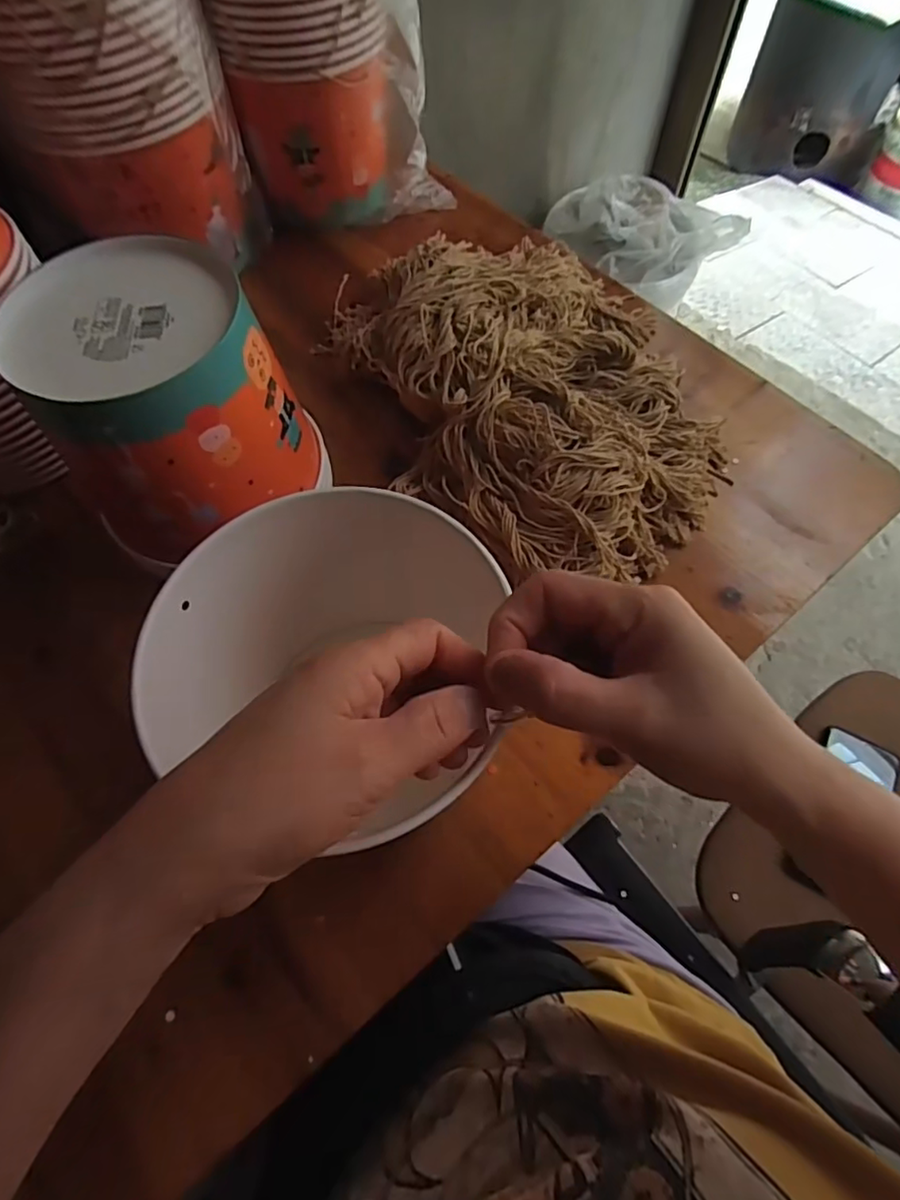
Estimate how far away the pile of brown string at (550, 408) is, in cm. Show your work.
Endpoints: (341, 283), (668, 563)
Actual size ≈ 33.6 cm
Apparent size = √((668 - 341)² + (563 - 283)²) = 430 px
Focal length ≈ 580 px
Distance from the camera = focal length · actual size / apparent size = 580 · 33.6 / 430 = 45.3 cm
